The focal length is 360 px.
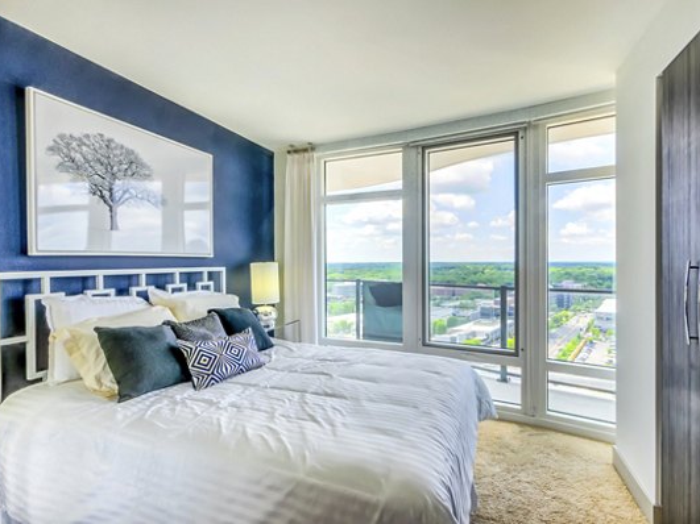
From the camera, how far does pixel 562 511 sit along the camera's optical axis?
196 centimetres

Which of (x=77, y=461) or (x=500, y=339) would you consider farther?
(x=500, y=339)

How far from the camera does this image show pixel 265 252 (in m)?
4.17

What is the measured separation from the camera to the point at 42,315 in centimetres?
208

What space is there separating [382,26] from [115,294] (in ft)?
7.85

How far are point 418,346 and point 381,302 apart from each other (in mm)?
615

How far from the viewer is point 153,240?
2.78 meters

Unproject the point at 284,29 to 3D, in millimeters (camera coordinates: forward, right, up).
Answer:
(2046, -368, 1305)

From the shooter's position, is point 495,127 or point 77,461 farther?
point 495,127

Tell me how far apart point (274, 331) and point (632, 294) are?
3.09 metres

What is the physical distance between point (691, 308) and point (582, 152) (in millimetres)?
1951

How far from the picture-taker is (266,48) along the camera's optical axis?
2.22m

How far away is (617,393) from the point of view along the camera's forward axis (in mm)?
2394

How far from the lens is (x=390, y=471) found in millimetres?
1127

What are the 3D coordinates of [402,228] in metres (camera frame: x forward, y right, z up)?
(3.69, 0.54, 0.34)

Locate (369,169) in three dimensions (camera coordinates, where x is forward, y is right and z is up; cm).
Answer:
(393, 22, 101)

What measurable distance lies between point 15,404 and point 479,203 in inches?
136

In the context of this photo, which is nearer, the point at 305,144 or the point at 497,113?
the point at 497,113

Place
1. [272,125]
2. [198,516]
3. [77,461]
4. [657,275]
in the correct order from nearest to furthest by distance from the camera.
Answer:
1. [198,516]
2. [77,461]
3. [657,275]
4. [272,125]

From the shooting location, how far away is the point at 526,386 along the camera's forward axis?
123 inches

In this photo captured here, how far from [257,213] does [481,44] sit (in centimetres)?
274

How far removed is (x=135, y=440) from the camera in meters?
1.41

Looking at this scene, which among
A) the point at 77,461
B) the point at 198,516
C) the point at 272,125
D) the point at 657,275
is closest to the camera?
the point at 198,516
